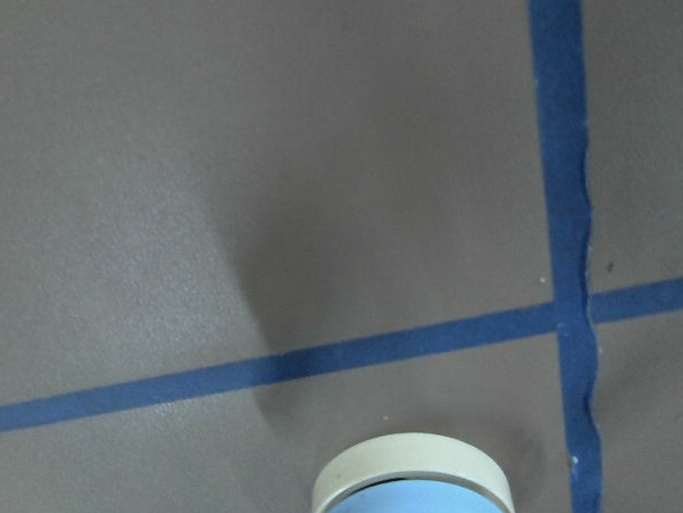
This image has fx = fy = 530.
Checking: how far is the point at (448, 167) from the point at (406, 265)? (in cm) ~3 centimetres.
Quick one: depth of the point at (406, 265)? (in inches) ~6 inches.
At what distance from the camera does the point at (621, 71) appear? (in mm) ~121 millimetres.
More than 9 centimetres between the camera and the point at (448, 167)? Yes.
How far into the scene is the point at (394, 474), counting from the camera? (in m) ~0.16 metres.
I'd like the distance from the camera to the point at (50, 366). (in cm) ~17 centimetres.
